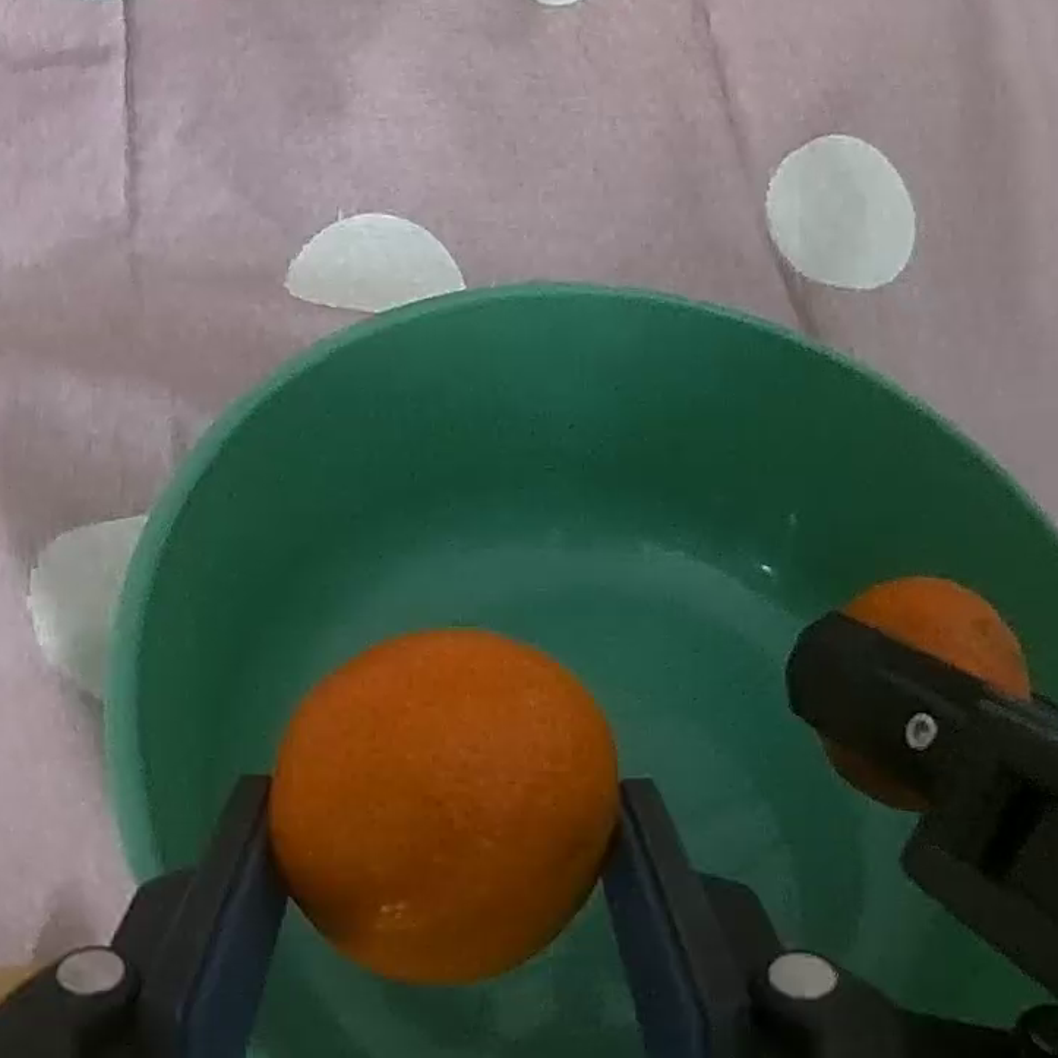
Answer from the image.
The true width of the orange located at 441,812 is 0.042 m.
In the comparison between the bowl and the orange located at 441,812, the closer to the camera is the orange.
